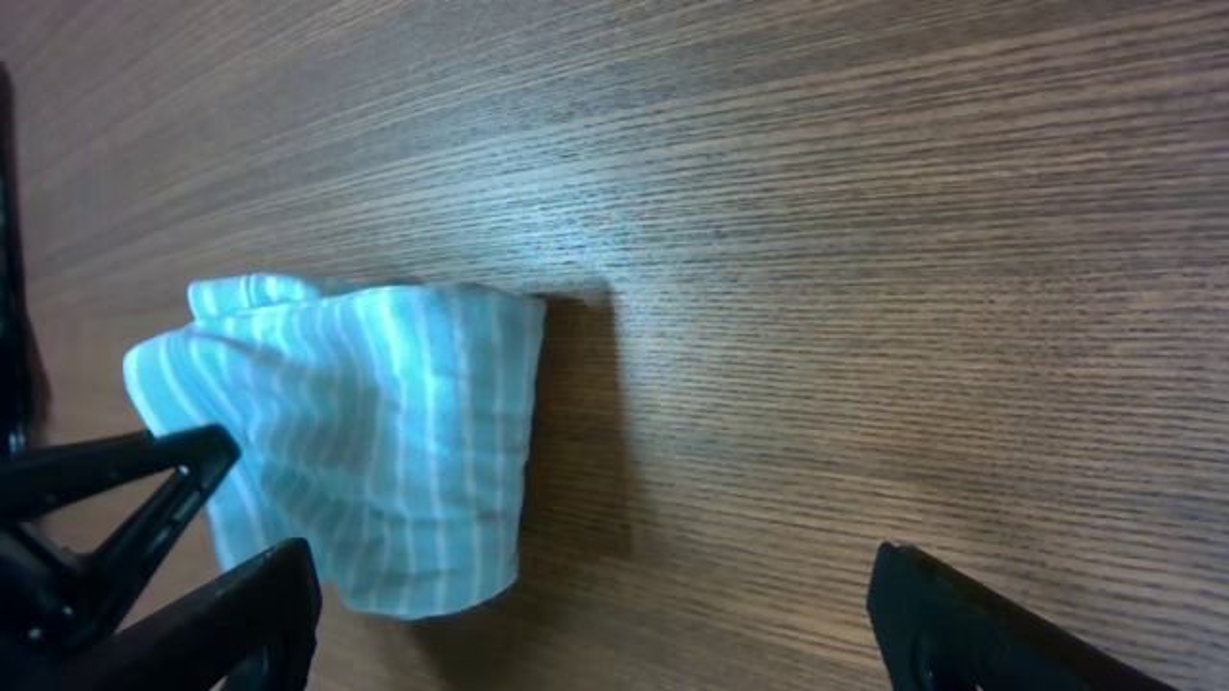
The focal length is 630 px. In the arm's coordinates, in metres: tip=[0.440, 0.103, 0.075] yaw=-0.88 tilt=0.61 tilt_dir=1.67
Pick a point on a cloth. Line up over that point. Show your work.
Cloth: at (365, 384)
Spot straight below the gripper: (767, 447)
Error right in the image ≈ -0.113 m
Error up in the image ≈ 0.011 m
Image right, in the arm's axes = (cos(yaw), sin(yaw)) = (cos(-0.88), sin(-0.88)) = (0.637, -0.771)
Image up, in the arm's axes = (-sin(yaw), cos(yaw)) = (0.771, 0.637)
Move = error right × image right + error up × image up = -0.113 × (0.637, -0.771) + 0.011 × (0.771, 0.637) = (-0.064, 0.094) m
Goal = tip + move = (0.440, 0.103) + (-0.064, 0.094) = (0.376, 0.197) m
Distance to move = √((-0.064)² + 0.094²) = 0.114 m
Lined up before the move (within 0.02 m)? 0.114 ≥ 0.02, so no
